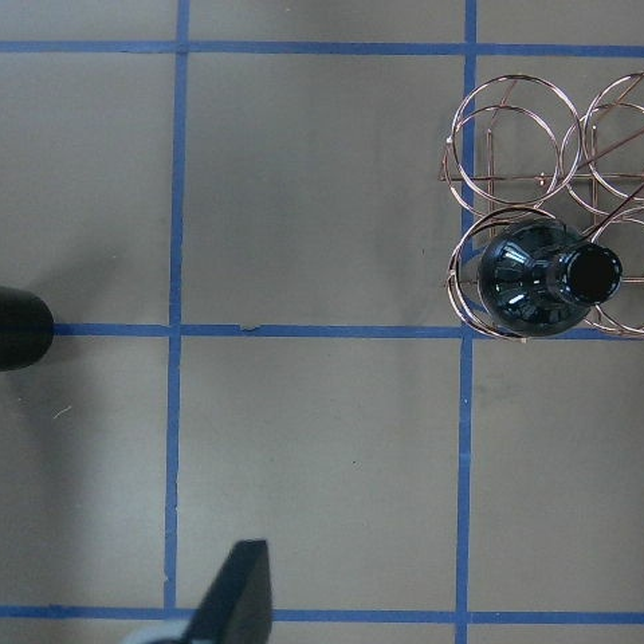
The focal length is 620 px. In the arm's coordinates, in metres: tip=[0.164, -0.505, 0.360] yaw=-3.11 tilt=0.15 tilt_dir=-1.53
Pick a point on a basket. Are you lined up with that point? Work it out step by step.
Basket: at (620, 148)
Where the gripper would land: (425, 416)
Offset right in the picture ~ 0.169 m
Offset up in the picture ~ 0.224 m
Picture right, in the arm's axes = (cos(yaw), sin(yaw)) = (cos(-3.11), sin(-3.11)) = (-1.000, -0.032)
Picture up, in the arm's axes = (-sin(yaw), cos(yaw)) = (0.032, -1.000)
Move = offset right * picture right + offset up * picture up = 0.169 * (-1.000, -0.032) + 0.224 * (0.032, -1.000) = (-0.162, -0.229) m
Target = tip + move = (0.164, -0.505) + (-0.162, -0.229) = (0.002, -0.734) m
Length of the move = sqrt((-0.162)**2 + (-0.229)**2) = 0.281 m
Lined up (within 0.02 m)? 0.281 >= 0.02, so no
